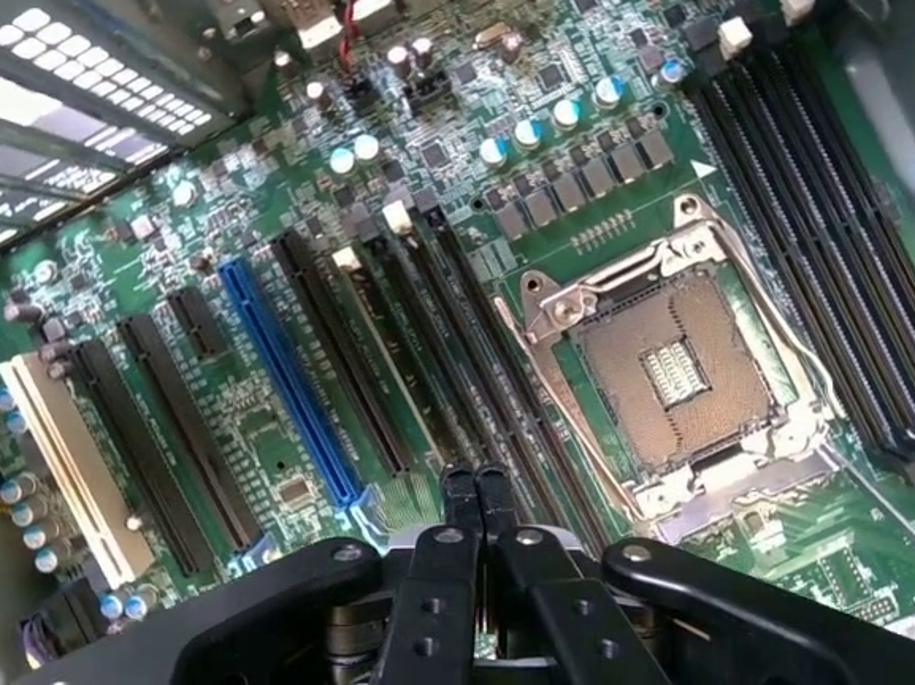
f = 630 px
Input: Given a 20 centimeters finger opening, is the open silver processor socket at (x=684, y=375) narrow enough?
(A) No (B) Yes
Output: (B) Yes
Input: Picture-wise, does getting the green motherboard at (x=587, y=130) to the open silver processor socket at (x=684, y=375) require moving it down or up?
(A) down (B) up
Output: (A) down
